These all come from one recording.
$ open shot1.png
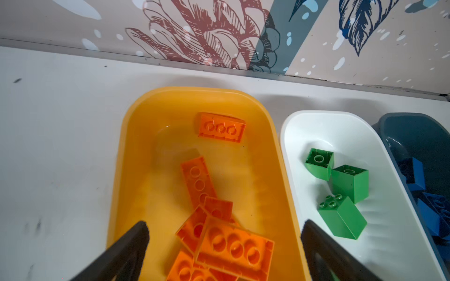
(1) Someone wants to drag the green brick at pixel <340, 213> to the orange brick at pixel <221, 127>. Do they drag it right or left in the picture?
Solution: left
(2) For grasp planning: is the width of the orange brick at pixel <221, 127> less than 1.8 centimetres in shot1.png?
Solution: No
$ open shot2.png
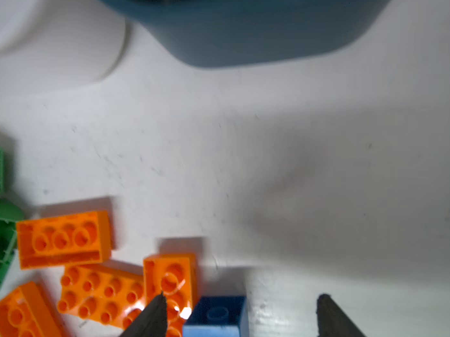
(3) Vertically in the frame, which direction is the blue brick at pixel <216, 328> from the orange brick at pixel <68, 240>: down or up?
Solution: down
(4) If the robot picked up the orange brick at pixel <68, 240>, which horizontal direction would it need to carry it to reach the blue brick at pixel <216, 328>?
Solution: right
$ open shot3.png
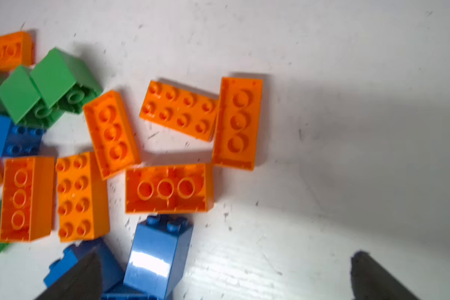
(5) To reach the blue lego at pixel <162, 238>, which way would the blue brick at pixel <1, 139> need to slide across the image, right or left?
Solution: right
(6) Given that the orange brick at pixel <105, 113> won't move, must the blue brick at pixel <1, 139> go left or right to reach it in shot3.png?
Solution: right
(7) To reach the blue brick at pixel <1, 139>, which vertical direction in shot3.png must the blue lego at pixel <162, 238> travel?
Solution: up
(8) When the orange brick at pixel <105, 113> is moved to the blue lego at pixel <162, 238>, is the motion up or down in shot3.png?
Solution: down
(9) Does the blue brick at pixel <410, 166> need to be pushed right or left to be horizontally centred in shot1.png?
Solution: left
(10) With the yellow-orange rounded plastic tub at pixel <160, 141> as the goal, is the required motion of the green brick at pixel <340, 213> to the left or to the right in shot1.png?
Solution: left
